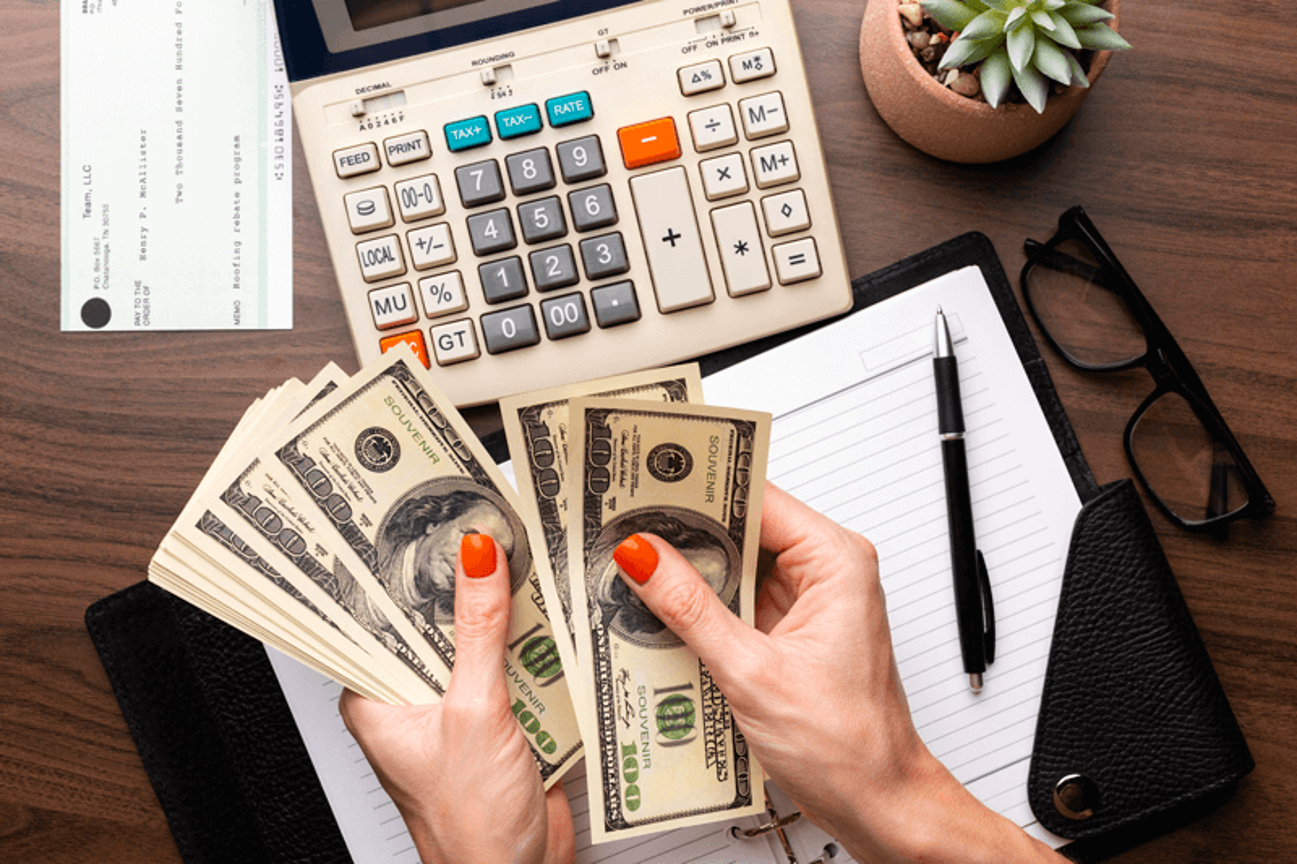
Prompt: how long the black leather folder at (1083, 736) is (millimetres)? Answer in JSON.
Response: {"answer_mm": 410}

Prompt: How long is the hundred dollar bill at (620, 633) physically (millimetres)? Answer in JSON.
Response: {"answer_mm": 147}

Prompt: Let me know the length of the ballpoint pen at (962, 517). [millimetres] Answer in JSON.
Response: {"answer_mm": 145}

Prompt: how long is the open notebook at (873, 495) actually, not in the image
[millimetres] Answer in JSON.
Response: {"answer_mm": 314}

